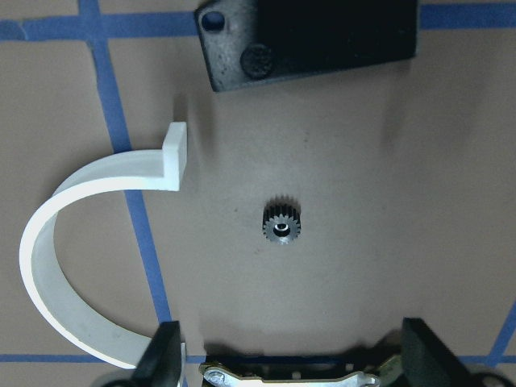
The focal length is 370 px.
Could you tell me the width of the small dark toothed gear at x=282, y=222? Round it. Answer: approx. 2 cm
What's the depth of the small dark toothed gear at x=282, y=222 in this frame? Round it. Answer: approx. 20 cm
